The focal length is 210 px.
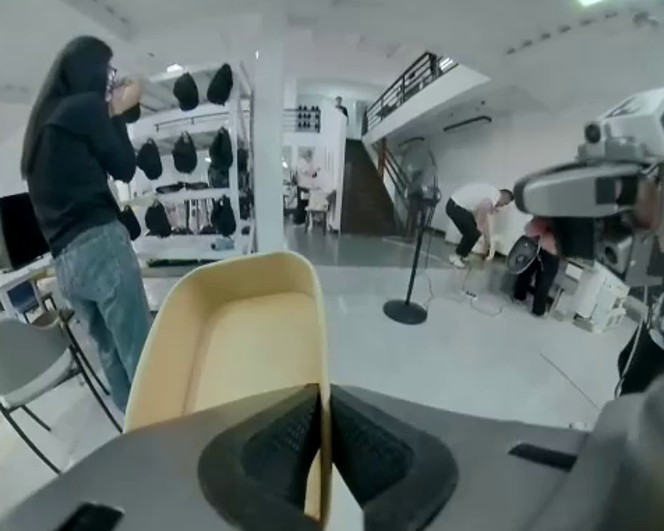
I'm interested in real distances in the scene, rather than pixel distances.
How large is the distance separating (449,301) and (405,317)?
2.524 feet

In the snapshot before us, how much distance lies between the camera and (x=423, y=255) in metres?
2.907

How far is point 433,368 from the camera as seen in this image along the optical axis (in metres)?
1.321

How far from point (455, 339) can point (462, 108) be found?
13.426ft

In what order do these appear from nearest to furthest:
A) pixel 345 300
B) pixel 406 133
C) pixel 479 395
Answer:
1. pixel 479 395
2. pixel 345 300
3. pixel 406 133

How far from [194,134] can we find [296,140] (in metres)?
6.666

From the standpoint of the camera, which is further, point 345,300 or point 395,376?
point 345,300

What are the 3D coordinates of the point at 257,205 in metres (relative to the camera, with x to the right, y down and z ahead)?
(-0.675, -0.555, 1.832)

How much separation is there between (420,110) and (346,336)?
4.360 m

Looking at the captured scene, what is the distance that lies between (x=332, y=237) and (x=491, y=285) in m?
2.630

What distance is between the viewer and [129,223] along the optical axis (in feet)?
3.756

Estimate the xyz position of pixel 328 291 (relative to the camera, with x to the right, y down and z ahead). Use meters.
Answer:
(-0.037, 0.295, 2.335)

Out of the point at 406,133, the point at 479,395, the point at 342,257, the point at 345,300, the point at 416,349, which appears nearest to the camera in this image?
the point at 479,395

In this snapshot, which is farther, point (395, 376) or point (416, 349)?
point (416, 349)

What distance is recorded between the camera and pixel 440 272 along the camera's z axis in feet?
7.744

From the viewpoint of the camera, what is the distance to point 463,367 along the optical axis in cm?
132.1

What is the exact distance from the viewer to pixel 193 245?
1.444 metres

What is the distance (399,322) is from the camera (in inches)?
72.54

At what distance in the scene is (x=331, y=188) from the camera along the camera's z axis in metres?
4.059

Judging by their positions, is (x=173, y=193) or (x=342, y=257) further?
(x=342, y=257)

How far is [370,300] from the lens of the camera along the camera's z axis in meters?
2.224

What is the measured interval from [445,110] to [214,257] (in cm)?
468.8

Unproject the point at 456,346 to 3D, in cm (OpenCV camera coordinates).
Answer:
(103.5, 65.2, 154.1)
